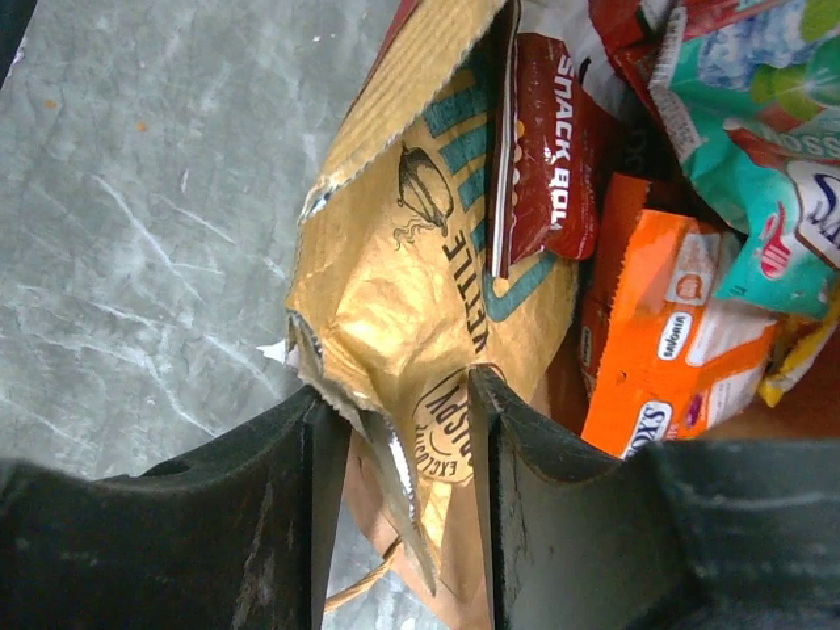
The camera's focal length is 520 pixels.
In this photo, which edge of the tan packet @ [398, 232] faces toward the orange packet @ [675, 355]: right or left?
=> Right.
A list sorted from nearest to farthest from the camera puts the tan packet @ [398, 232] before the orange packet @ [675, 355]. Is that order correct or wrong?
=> Correct.
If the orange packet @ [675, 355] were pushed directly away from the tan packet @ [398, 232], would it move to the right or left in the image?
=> Right.
